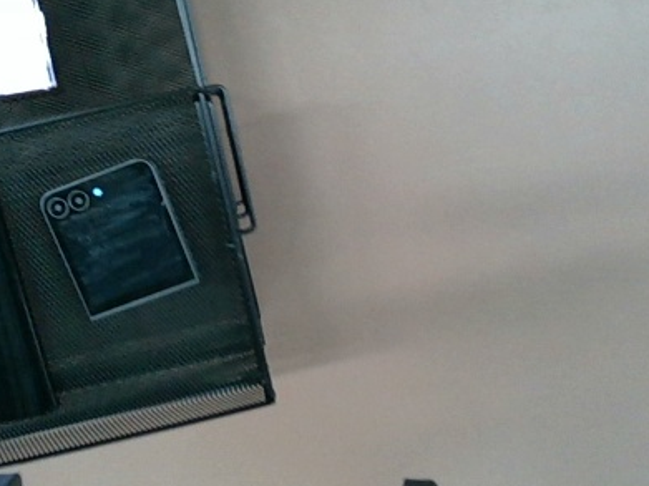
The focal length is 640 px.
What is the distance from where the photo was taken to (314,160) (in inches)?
20.59

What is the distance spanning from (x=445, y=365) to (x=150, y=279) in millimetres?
271

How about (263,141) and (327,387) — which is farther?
(327,387)

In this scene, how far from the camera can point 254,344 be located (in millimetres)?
413

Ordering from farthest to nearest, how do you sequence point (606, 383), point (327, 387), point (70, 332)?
point (606, 383) → point (327, 387) → point (70, 332)

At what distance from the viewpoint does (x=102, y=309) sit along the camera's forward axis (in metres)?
0.490

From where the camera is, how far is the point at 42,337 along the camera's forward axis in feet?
1.672

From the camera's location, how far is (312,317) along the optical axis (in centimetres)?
55.1

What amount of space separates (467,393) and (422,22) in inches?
12.65

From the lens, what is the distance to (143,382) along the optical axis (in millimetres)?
471

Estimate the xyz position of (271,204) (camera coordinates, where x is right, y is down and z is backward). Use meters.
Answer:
(-0.044, -0.031, -0.525)

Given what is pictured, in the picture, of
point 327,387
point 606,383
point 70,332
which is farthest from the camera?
point 606,383

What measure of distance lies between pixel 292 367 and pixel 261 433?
0.227 feet

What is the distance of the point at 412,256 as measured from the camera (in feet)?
1.815

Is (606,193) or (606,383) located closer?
(606,193)

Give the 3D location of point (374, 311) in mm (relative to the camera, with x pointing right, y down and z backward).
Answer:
(42, 59, -558)

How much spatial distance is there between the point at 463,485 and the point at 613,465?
0.475ft

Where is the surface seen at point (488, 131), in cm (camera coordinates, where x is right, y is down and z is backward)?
(13.2, -9.0, -54.1)

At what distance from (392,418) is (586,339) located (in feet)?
0.615

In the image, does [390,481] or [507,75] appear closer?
[507,75]

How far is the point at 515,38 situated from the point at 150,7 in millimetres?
286

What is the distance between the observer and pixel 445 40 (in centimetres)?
51.9

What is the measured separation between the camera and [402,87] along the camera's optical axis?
1.713 feet
